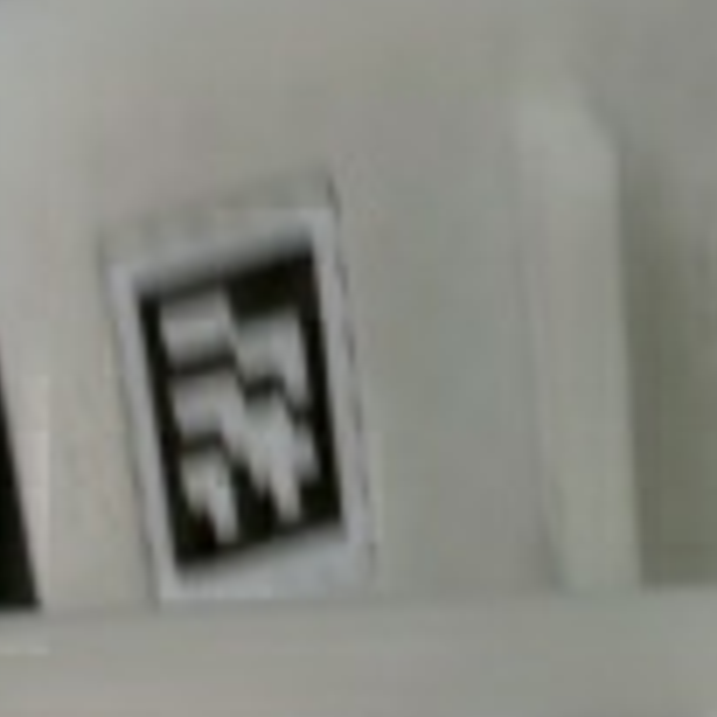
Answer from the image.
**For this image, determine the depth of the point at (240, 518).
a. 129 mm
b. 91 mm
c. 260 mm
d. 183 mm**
a

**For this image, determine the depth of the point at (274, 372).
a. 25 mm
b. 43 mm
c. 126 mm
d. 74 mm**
c

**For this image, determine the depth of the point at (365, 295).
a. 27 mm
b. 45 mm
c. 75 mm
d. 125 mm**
d

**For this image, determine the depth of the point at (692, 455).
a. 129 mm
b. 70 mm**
a

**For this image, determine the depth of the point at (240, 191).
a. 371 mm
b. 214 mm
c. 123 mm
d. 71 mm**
c

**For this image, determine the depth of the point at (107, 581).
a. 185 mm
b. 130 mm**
b

